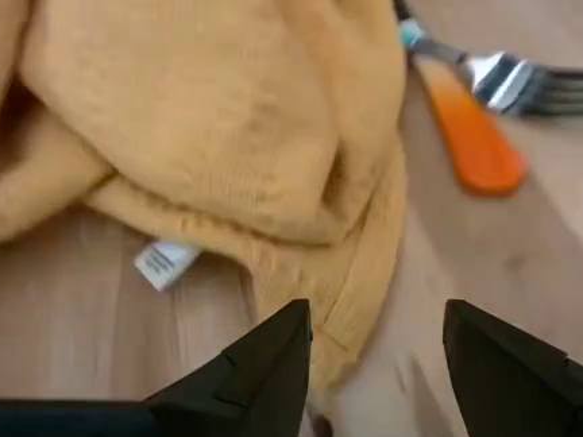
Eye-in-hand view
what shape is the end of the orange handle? It has a rounded, blunt end.
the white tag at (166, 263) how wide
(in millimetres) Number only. 18
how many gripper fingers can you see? two
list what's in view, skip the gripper yellow cloth with a white tag, fork, orange handle, wooden surface
